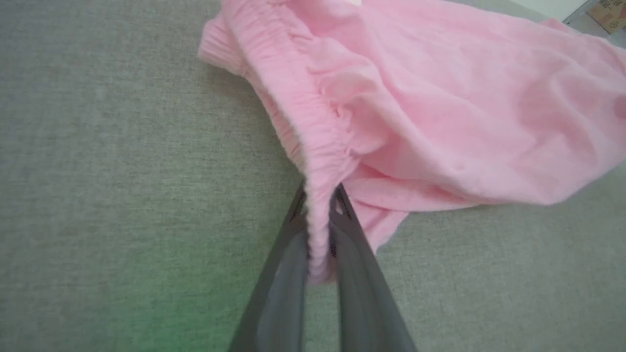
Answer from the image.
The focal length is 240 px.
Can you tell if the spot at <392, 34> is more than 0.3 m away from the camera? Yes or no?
no
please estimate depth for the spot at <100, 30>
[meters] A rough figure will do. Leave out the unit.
0.11
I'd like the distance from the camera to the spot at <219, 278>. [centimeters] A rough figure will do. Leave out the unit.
9
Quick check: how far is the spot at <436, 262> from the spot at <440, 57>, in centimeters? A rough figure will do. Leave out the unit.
14
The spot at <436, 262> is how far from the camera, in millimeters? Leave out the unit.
117
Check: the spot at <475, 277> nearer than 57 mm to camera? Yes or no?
no
